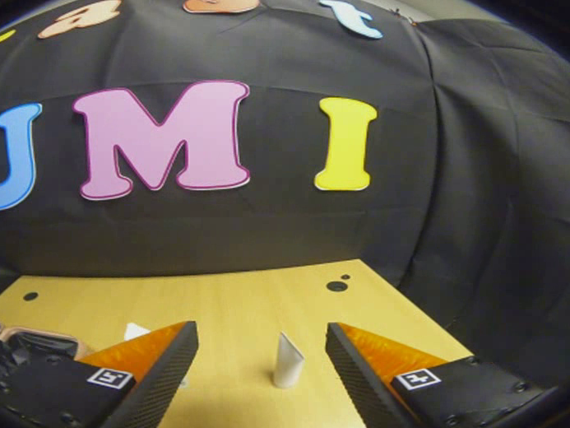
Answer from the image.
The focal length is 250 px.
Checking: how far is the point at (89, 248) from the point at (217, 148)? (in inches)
Best guess: 17.3 in.
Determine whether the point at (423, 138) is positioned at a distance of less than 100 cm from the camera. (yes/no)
Yes
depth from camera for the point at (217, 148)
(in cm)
Looks like 49.2 cm.
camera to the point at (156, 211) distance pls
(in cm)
That's 51.1 cm.
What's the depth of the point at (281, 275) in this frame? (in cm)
It's 67.6 cm away.
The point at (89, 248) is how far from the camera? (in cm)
Its depth is about 48.6 cm.
